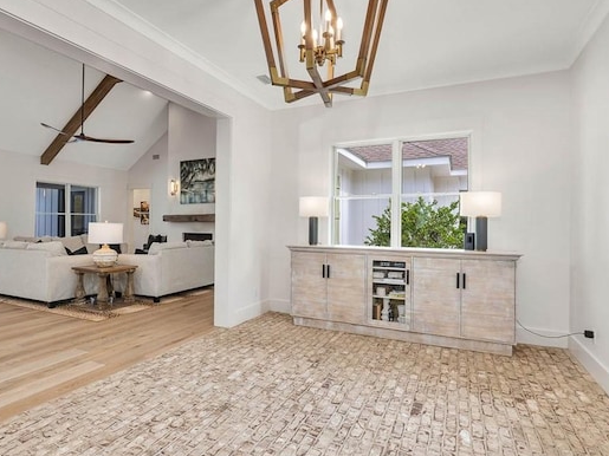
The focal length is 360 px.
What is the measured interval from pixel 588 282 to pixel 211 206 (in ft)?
24.6

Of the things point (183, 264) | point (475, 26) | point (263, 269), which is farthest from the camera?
point (183, 264)

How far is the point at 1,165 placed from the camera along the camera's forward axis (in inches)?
313

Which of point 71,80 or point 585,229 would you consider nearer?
point 585,229

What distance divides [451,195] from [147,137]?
29.2ft

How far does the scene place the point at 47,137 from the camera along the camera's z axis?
826 cm

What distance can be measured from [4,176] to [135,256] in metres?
5.17

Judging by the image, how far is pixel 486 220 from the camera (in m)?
3.46

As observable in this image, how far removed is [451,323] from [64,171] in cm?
977

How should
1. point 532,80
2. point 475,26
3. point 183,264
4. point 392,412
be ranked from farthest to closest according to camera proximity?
1. point 183,264
2. point 532,80
3. point 475,26
4. point 392,412

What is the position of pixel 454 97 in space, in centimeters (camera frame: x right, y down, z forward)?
(164, -142, 389)

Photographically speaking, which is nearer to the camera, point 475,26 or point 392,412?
point 392,412

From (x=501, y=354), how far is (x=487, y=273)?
0.74 metres

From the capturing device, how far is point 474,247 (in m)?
3.51

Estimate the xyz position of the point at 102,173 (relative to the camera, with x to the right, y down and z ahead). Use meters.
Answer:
(-5.67, -1.54, 9.99)

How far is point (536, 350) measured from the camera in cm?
338

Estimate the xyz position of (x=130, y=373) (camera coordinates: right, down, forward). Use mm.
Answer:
(-1315, 1104, 2697)

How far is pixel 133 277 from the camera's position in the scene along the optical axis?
211 inches

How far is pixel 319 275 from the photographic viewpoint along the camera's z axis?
3.96 m

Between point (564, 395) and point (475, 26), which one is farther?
point (475, 26)

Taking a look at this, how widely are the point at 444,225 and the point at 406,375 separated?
5.98ft

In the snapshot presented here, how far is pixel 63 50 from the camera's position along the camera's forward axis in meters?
2.52

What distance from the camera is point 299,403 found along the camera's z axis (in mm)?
2291
